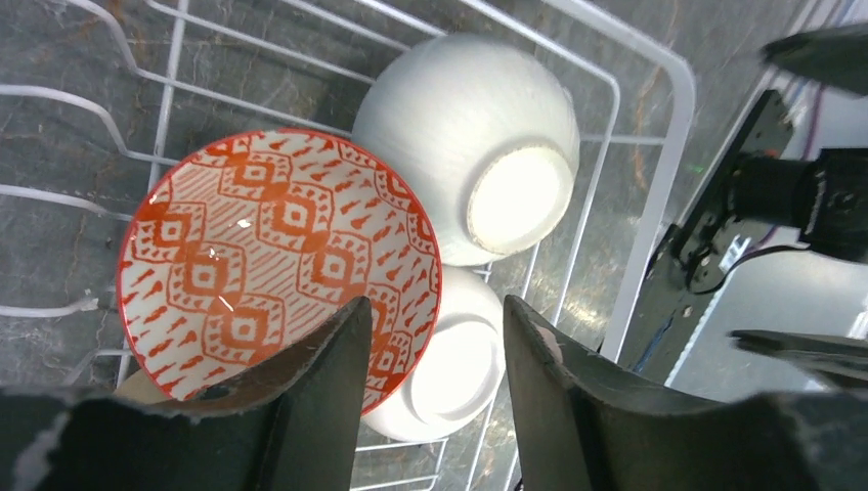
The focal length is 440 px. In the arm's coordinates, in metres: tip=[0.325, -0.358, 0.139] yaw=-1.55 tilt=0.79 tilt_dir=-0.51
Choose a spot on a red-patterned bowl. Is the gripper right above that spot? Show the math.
Red-patterned bowl: at (256, 256)
Where the gripper would land: (398, 277)
Offset right in the image ≈ -0.051 m
Offset up in the image ≈ 0.008 m
Image right, in the arm's axes = (cos(yaw), sin(yaw)) = (cos(-1.55), sin(-1.55)) = (0.021, -1.000)
Image up, in the arm's axes = (-sin(yaw), cos(yaw)) = (1.000, 0.021)
Move = offset right × image right + offset up × image up = -0.051 × (0.021, -1.000) + 0.008 × (1.000, 0.021) = (0.007, 0.051) m
Target = tip + move = (0.325, -0.358) + (0.007, 0.051) = (0.332, -0.307) m
Distance to move = √(0.007² + 0.051²) = 0.051 m
Lined up (within 0.02 m)? 0.051 ≥ 0.02, so no
